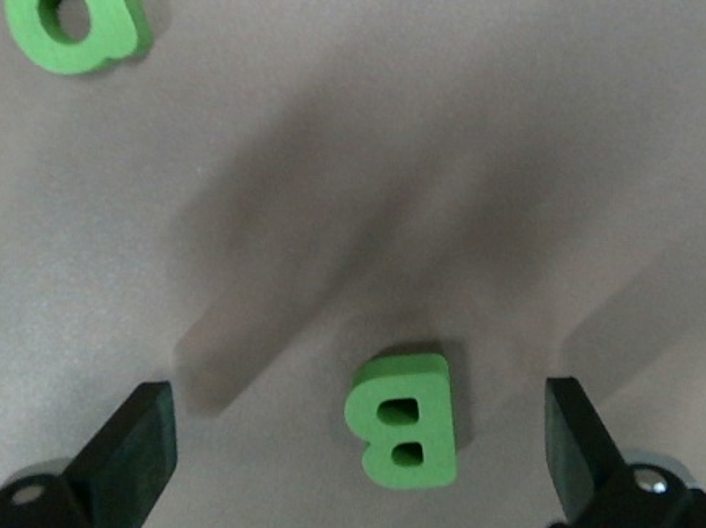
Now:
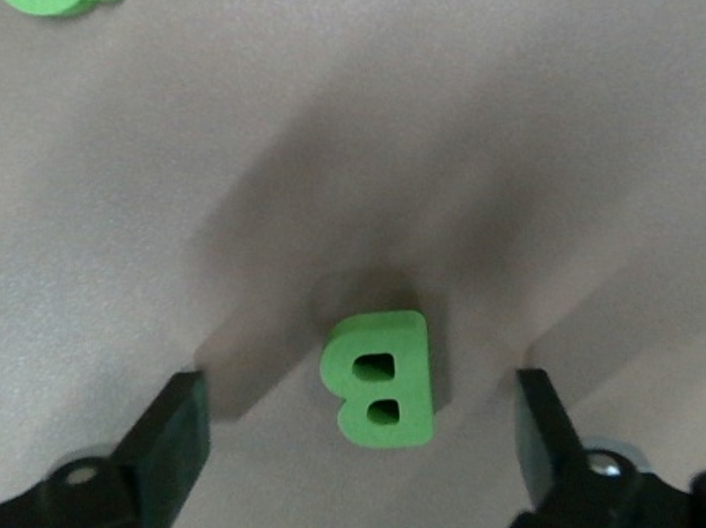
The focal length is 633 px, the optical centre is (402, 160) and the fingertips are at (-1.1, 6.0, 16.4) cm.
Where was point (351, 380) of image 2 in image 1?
[375, 423]
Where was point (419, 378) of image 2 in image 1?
[443, 422]
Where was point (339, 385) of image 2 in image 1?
[364, 428]
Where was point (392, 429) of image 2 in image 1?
[416, 470]
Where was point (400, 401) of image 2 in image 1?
[424, 444]
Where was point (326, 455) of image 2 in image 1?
[350, 493]
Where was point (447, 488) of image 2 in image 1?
[470, 523]
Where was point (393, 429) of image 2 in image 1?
[417, 470]
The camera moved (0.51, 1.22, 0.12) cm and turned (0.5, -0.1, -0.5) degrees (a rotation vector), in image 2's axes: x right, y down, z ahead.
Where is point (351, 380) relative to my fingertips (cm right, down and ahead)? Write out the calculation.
In image 1: (375, 423)
Lens distortion: small
With the camera's turn undone = (375, 423) rotated by (-0.5, 0.1, 0.5) degrees = (374, 429)
Parallax in y = 429 - 380 = 49 px
Pixels from centre = 429 - 160 = 269 px
Depth = (focal length × move down - pixels from centre × move ahead) / parallax = (633 × 1.22 - 269 × 0.12) / 49 = (772.26 - 32.28) / 49 = 739.98 / 49 = 15.1 cm
Right of the camera = (x - centre x) × depth / focal length = (351 - 402) × 15.1 / 633 = -1.2 cm
Down from the camera = (y - centre y) × depth / focal length = (380 - 160) × 15.1 / 633 = 5.2 cm
Offset = (right, down, depth) - fingertips = (-1.2, 5.2, 15.1) - (-1.1, 6.0, 16.4) = (-0.1, -0.8, -1.3) cm
Between the fingers? yes
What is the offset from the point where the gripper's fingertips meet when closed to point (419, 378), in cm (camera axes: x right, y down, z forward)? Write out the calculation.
In image 1: (443, 422)
Lens distortion: small
With the camera's turn undone = (443, 422) rotated by (-0.5, 0.1, 0.5) degrees = (442, 429)
Parallax in y = 429 - 378 = 51 px
Pixels from centre = 429 - 160 = 269 px
Depth = (focal length × move down - pixels from centre × move ahead) / parallax = (633 × 1.22 - 269 × 0.12) / 51 = (772.26 - 32.28) / 51 = 739.98 / 51 = 14.5 cm
Right of the camera = (x - centre x) × depth / focal length = (419 - 402) × 14.5 / 633 = 0.4 cm
Down from the camera = (y - centre y) × depth / focal length = (378 - 160) × 14.5 / 633 = 5.0 cm
Offset = (right, down, depth) - fingertips = (0.4, 5.0, 14.5) - (-1.1, 6.0, 16.4) = (1.5, -1.0, -1.9) cm
Between the fingers? maybe
